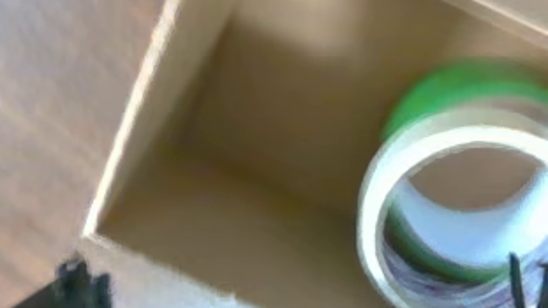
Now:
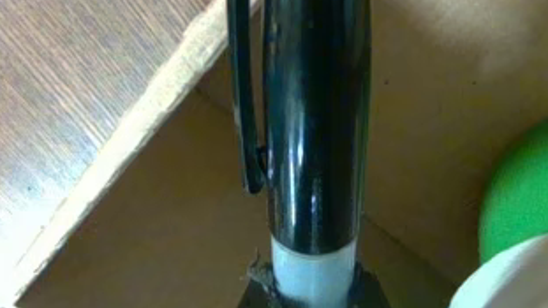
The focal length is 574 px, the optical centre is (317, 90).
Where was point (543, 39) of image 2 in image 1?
[378, 44]
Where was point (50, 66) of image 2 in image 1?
[83, 158]
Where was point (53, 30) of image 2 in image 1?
[82, 132]
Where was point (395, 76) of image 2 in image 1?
[301, 95]
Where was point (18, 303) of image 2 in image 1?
[95, 236]
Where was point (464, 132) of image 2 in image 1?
[356, 119]
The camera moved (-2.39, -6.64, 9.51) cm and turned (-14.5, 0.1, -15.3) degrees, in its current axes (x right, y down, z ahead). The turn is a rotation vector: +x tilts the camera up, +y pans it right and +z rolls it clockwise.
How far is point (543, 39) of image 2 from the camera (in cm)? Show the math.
Same point in image 1: (378, 44)
Lens distortion: small
Corrected for the turn = (378, 44) rotated by (14.5, -0.1, 15.3) degrees = (411, -88)
Parallax in x = 411 - 543 = -132 px
Pixels from centre = 411 - 317 = 94 px
Depth = (focal length · move right - pixels from centre · move ahead) / parallax = (574 · (-2.39) - 94 · 9.51) / (-132) = (-1371.86 - 893.94) / (-132) = -2265.8 / (-132) = 17.2 cm
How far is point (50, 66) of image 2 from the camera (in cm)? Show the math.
Same point in image 1: (83, 158)
Lens distortion: small
Corrected for the turn = (83, 158) rotated by (14.5, -0.1, 15.3) degrees = (88, -52)
Parallax in y = -52 - 66 = -118 px
Pixels from centre = -52 - 90 = -142 px
Depth = (focal length · move down - pixels from centre · move ahead) / parallax = (574 · (-6.64) - (-142) · 9.51) / (-118) = (-3811.36 - (-1350.42)) / (-118) = -2460.94 / (-118) = 20.9 cm
